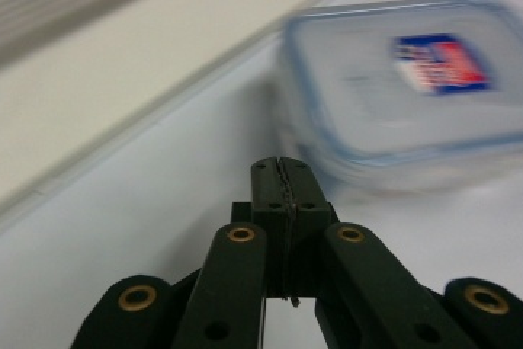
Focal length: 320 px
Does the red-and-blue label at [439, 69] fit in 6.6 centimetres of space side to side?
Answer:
Yes.
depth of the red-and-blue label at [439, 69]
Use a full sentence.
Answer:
The depth of the red-and-blue label at [439, 69] is 13.3 centimetres.
